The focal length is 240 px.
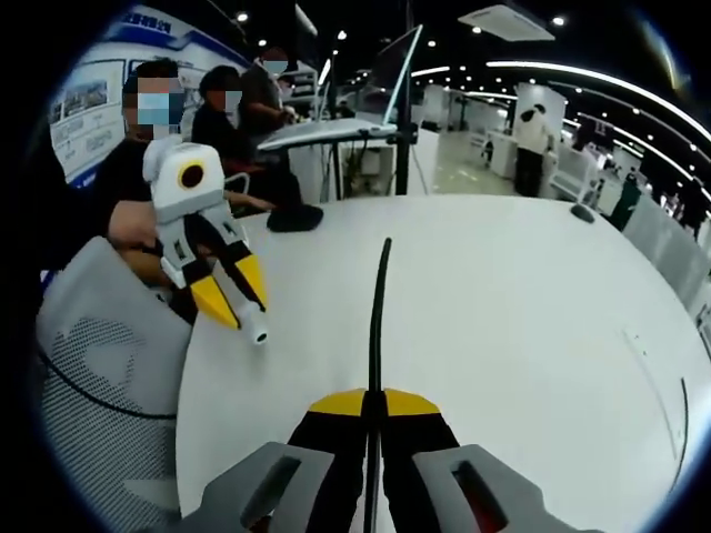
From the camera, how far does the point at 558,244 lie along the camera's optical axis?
0.353m

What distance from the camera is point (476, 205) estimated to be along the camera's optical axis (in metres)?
0.461

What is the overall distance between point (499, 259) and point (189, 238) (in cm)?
39.2

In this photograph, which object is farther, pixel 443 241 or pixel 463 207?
pixel 463 207

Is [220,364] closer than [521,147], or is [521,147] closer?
[220,364]

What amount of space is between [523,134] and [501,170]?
2.913 feet

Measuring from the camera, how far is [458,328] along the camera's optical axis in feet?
0.730

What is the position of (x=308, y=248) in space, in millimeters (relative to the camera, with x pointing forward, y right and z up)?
(332, -81, 40)

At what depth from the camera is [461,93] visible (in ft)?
12.740

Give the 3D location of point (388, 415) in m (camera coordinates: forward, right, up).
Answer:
(0.078, 0.009, -0.053)

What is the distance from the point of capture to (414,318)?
235 mm

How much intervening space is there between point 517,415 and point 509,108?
617.1 cm

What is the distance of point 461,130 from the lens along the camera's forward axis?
4.360 metres

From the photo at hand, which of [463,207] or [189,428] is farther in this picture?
[463,207]

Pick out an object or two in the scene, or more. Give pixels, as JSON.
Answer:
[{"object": "cable", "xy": [378, 312]}]

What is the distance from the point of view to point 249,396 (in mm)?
166

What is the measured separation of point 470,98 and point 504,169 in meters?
2.573

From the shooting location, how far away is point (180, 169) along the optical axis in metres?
0.139
